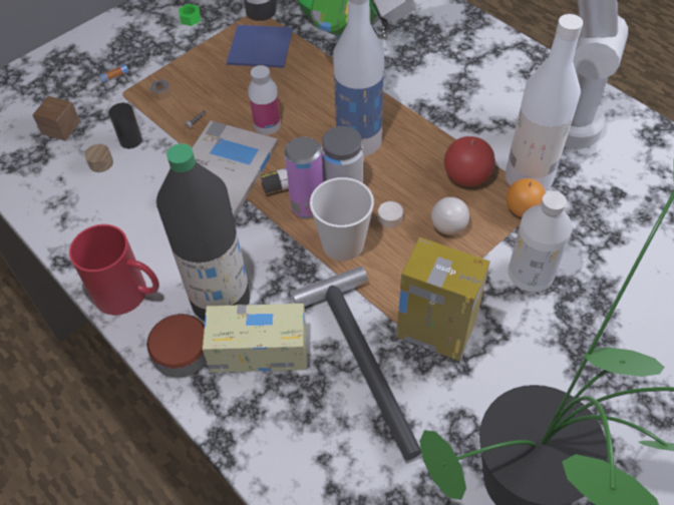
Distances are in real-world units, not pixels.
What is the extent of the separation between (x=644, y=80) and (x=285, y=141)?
5.640ft

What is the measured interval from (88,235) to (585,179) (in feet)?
2.515

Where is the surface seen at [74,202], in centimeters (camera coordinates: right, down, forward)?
(-42.4, -8.0, 123.4)

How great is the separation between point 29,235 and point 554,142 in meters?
0.813

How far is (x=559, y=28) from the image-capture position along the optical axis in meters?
0.998

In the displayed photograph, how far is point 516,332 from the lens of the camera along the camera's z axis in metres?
1.078

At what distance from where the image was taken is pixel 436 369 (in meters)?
1.048

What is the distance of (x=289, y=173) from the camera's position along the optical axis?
3.698 feet

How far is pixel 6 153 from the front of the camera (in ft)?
4.269

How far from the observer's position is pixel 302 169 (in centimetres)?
110.4

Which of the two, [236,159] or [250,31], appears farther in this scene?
[250,31]

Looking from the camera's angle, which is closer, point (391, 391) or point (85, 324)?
point (391, 391)

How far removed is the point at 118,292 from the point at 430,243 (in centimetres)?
43.8

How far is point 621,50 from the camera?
3.680 ft

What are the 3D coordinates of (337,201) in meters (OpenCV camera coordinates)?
(0.001, -0.075, 1.145)

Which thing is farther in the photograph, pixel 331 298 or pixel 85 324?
pixel 85 324

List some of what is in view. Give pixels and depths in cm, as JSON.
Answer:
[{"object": "box", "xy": [440, 298], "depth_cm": 95.0}, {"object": "bottle", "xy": [264, 101], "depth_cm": 124.7}, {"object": "can", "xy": [177, 345], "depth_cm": 103.9}]

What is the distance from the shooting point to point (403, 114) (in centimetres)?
132.7
